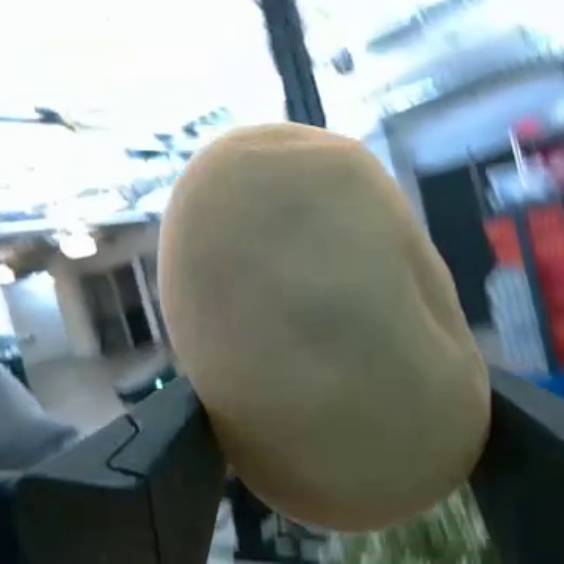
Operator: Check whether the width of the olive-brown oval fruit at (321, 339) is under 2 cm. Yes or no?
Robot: no
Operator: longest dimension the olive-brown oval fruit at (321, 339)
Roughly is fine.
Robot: 7 cm
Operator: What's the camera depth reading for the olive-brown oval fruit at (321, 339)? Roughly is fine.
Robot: 8 cm
